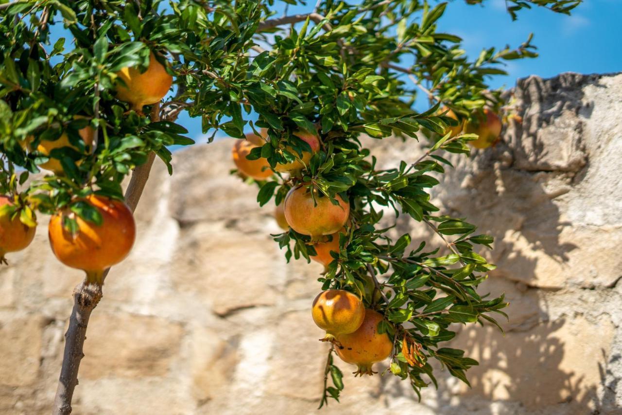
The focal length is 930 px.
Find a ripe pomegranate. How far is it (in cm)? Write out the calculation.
Pixel: (95, 238)
Opposite edges: (56, 257), (133, 219)
Span in the image = √((133 - 56)² + (257 - 219)²) = 86 px
Physical span ≈ 8.6 cm
Distance from the camera = focal length · physical span / span in the image = 930 · 8.6 / 86 = 93.0 cm
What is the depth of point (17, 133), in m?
0.898
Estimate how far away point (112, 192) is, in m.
0.931
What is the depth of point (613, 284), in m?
1.332
